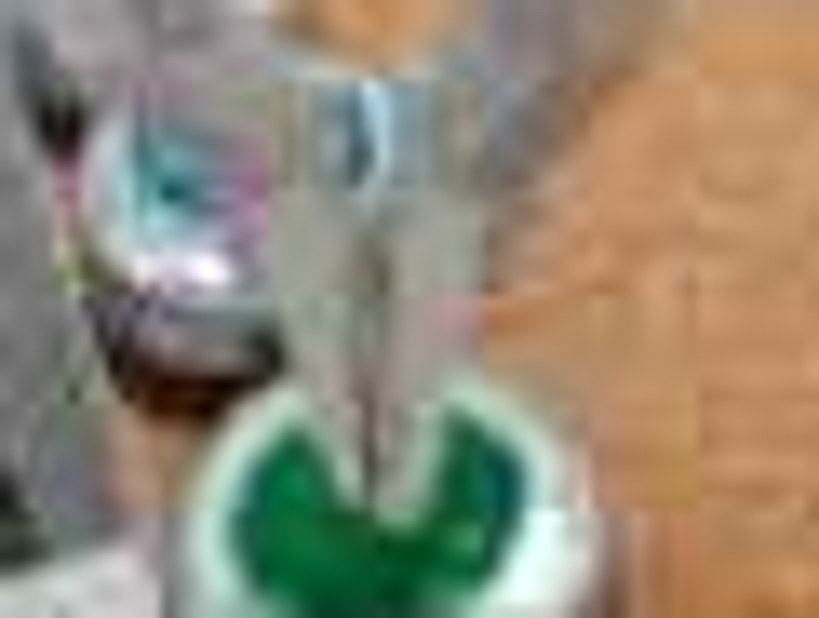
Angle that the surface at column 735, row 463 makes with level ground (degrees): 0°
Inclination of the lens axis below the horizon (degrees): 46°
